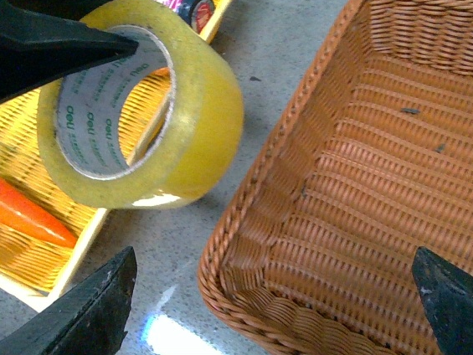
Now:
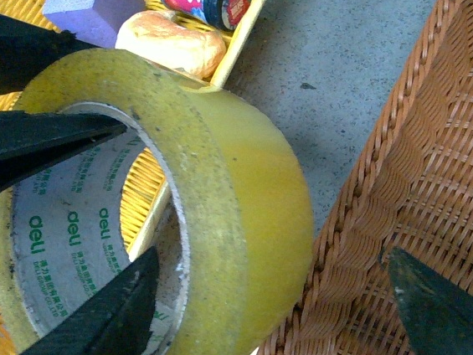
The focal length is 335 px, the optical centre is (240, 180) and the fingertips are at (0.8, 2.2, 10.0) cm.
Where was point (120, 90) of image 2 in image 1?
[141, 16]
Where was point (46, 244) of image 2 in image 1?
[75, 125]
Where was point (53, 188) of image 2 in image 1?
[82, 92]
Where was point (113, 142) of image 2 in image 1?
[122, 69]
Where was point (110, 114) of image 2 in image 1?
[133, 32]
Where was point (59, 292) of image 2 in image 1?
[83, 153]
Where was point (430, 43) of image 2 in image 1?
[332, 42]
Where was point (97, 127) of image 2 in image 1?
[122, 42]
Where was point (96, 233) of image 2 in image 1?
[103, 132]
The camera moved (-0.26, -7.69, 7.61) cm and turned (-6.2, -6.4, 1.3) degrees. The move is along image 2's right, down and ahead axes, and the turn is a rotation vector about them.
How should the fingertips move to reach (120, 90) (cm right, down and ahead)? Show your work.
In image 1: (141, 16)
Lens distortion: small
With the camera's turn undone = (141, 16) rotated by (6.2, 6.4, -1.3) degrees = (172, -24)
Shift in y = -24 − 90 = -114 px
Pixels from centre = -24 − 180 = -204 px
Depth = (focal length × move down − pixels from centre × move ahead) ÷ shift = (335 × (-7.69) − (-204) × 7.61) ÷ (-114) = (-2576.15 − (-1552.44)) ÷ (-114) = -1023.71 ÷ (-114) = 9.0 cm
Right of the camera = (x − centre x) × depth ÷ focal length = (120 − 240) × 9.0 ÷ 335 = -3.2 cm
Down from the camera = (y − centre y) × depth ÷ focal length = (90 − 180) × 9.0 ÷ 335 = -2.4 cm
Offset = (right, down, depth) − fingertips = (-3.2, -2.4, 9.0) − (0.8, 2.2, 10.0) = (-4.0, -4.6, -1.0) cm
If I closed now, would that point be between the fingertips? no
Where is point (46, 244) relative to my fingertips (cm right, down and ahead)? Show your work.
In image 1: (75, 125)
Lens distortion: small
With the camera's turn undone = (75, 125) rotated by (6.2, 6.4, -1.3) degrees = (115, 94)
Shift in y = 94 − 244 = -150 px
Pixels from centre = 94 − 180 = -86 px
Depth = (focal length × move down − pixels from centre × move ahead) ÷ shift = (335 × (-7.69) − (-86) × 7.61) ÷ (-150) = (-2576.15 − (-654.46)) ÷ (-150) = -1921.69 ÷ (-150) = 12.8 cm
Right of the camera = (x − centre x) × depth ÷ focal length = (46 − 240) × 12.8 ÷ 335 = -7.4 cm
Down from the camera = (y − centre y) × depth ÷ focal length = (244 − 180) × 12.8 ÷ 335 = 2.4 cm
Offset = (right, down, depth) − fingertips = (-7.4, 2.4, 12.8) − (0.8, 2.2, 10.0) = (-8.2, 0.2, 2.8) cm
If I closed now, would that point be between the fingertips? no
